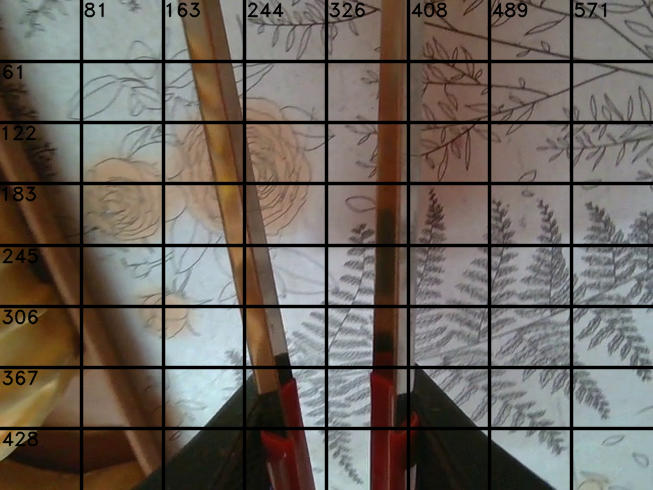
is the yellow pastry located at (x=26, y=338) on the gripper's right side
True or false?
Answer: False.
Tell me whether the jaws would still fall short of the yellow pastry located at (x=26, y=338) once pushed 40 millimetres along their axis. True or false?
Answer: False.
